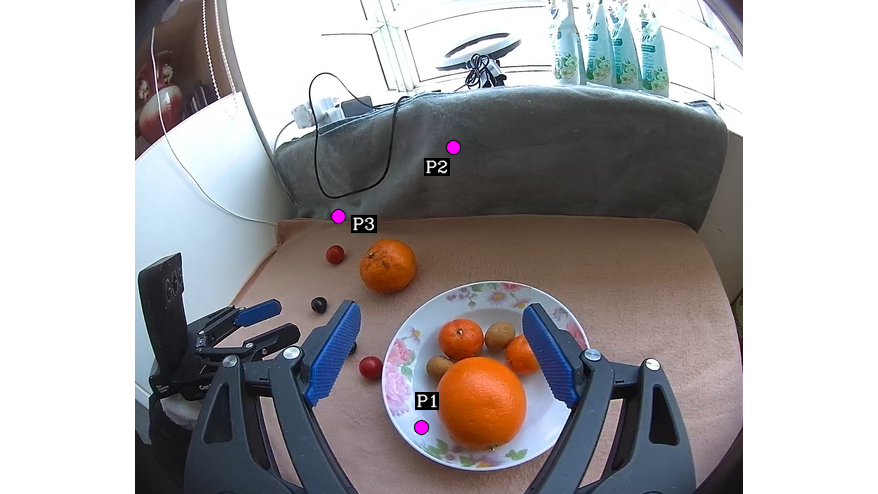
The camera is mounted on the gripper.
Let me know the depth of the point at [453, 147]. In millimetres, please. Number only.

275

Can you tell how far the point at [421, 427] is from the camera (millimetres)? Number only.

151

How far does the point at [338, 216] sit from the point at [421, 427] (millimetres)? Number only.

409

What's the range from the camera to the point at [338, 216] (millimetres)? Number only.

451

